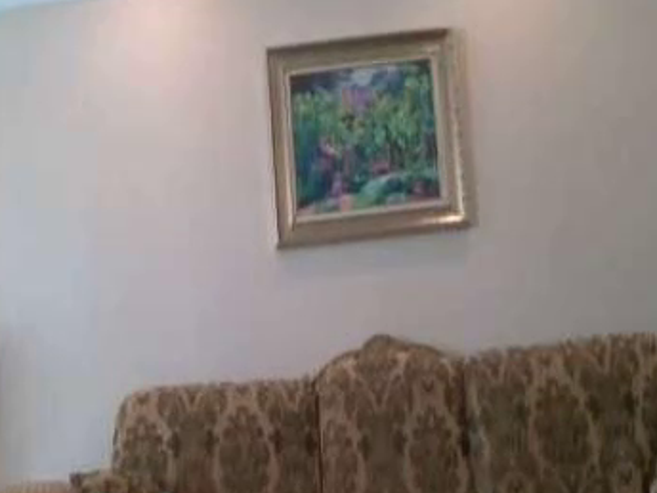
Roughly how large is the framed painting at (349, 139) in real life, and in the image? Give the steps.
True size ≈ 79.7 cm
Endpoints: (274, 145), (461, 132)
Size in the image = √((461 − 274)² + (145 − 132)²) = 187 px
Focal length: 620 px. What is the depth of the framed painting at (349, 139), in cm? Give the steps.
Depth = focal length × true size / size in the image = 620 × 79.7 / 187 = 264.2 cm
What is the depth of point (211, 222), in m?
2.671
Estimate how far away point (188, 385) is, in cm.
236.0
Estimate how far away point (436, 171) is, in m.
2.638
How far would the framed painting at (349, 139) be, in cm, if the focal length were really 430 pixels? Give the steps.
Depth = focal length × true size / size in the image = 430 × 79.7 / 187 = 183.3 cm
